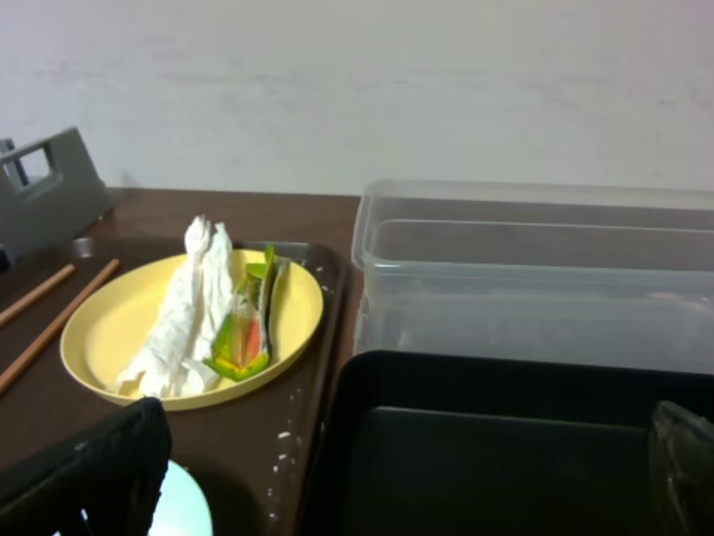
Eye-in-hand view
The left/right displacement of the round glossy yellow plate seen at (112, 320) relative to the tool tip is 23 cm to the left.
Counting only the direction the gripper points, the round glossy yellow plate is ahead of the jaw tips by 25 cm.
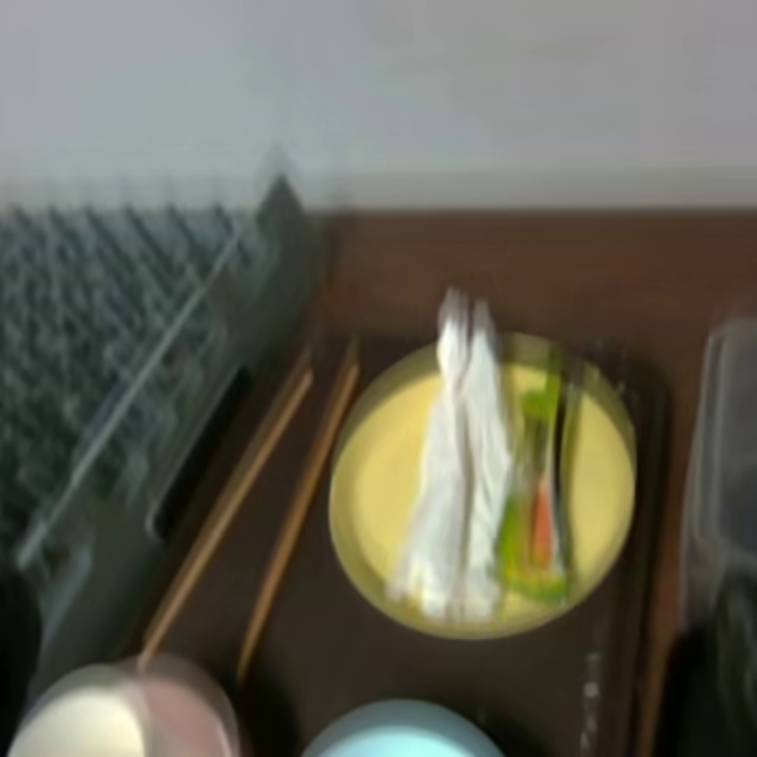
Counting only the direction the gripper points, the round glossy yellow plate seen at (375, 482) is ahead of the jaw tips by 31 cm.
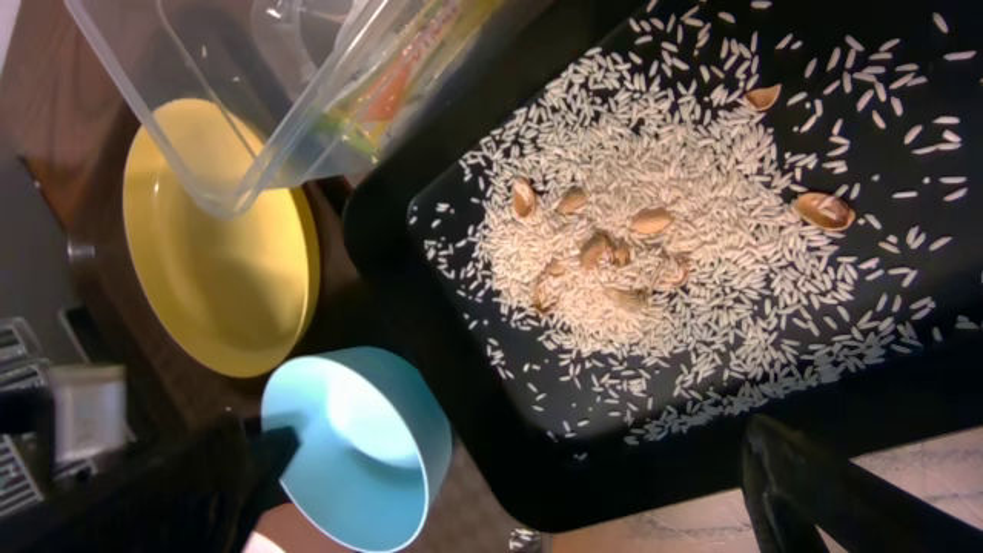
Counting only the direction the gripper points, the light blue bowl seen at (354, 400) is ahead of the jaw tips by 18 cm.
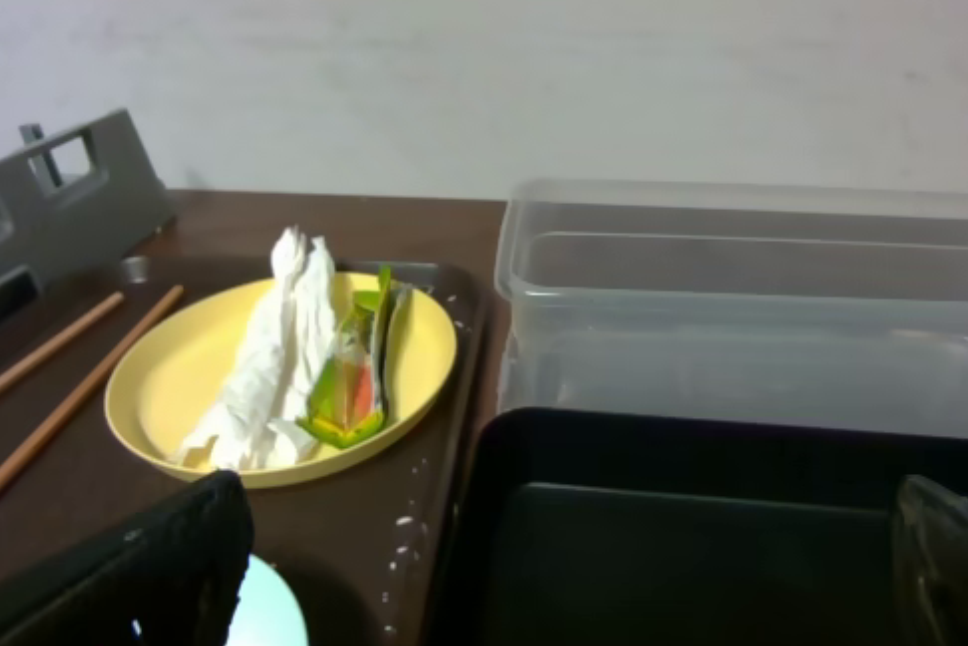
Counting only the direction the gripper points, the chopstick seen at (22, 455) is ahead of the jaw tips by 18 cm.
